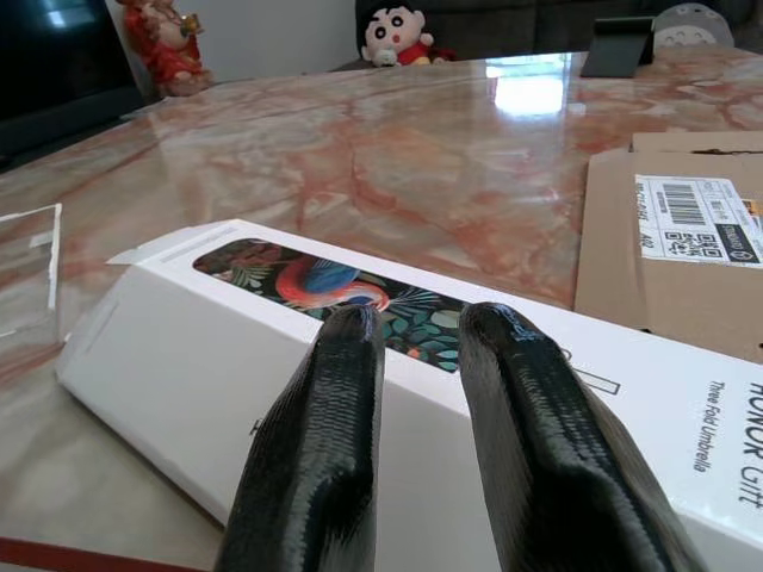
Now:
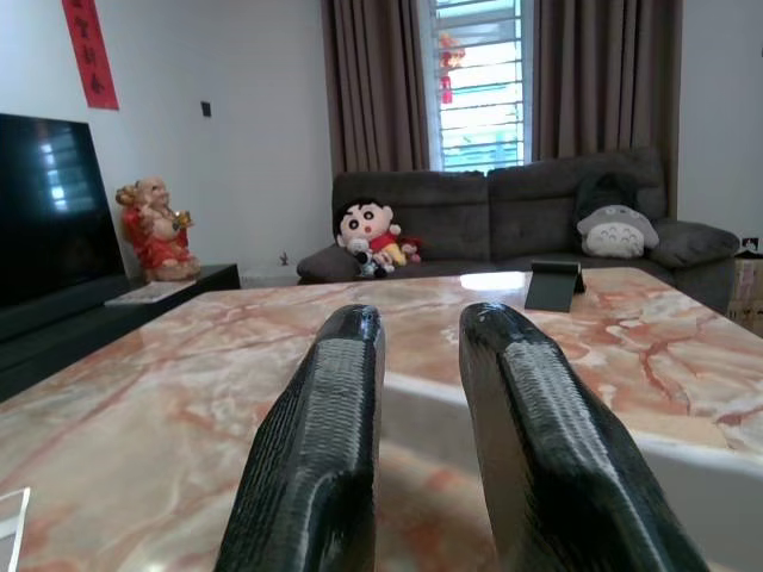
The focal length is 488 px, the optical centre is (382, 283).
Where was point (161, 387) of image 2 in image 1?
[185, 147]
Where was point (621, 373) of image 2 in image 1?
[694, 119]
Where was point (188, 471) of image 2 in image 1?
[220, 199]
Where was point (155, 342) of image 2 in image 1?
[174, 118]
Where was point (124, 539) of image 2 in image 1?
hidden
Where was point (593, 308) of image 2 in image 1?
[661, 74]
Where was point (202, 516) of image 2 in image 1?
hidden
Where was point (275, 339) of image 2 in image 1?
[302, 109]
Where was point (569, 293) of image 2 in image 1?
[634, 58]
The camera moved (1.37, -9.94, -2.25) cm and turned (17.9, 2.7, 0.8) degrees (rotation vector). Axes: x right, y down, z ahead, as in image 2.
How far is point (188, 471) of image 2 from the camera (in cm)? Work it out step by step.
Match in image 1: (220, 199)
Lens distortion: small
With the camera's turn undone = (220, 199) rotated by (-17.9, -2.7, -0.8) degrees = (194, 355)
Disparity in y = 355 - 471 = -116 px
Pixels from centre = 355 - 283 = 72 px
Depth = (focal length * move down - pixels from centre * move ahead) / disparity = (488 * (-9.94) - 72 * (-2.25)) / (-116) = (-4850.72 - (-162)) / (-116) = -4688.72 / (-116) = 40.4 cm
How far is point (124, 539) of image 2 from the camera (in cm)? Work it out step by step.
Match in image 1: hidden, so can't triangulate
Estimated depth ~ 33.0 cm
